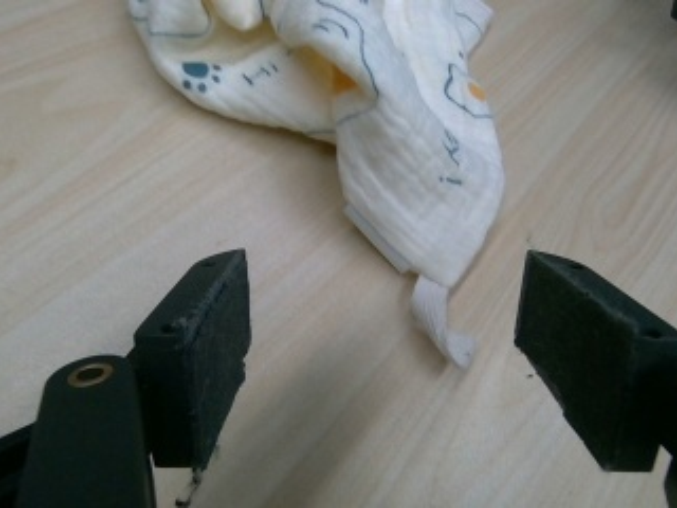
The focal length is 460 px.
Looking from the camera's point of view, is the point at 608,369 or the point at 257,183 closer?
the point at 608,369

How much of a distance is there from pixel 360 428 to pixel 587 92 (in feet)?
0.67

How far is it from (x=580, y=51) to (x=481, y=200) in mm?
152

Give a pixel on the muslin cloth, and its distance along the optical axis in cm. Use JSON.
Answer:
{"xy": [405, 159], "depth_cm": 13.9}

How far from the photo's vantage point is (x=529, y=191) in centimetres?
19.1

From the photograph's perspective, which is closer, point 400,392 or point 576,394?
point 576,394

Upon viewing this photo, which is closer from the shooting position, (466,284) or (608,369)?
(608,369)

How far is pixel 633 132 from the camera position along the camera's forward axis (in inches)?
8.82

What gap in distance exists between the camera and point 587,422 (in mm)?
76

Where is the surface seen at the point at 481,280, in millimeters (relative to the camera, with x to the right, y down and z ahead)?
(52, 10, 165)

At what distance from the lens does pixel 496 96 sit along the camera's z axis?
0.702ft

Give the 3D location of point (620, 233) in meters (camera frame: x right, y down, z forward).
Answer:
(0.119, -0.008, 0.191)

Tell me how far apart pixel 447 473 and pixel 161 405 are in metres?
0.10

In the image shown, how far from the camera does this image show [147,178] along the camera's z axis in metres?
0.15

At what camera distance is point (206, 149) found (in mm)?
166

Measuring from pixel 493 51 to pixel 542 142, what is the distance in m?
0.06

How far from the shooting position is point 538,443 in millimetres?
142

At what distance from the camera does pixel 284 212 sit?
161 mm
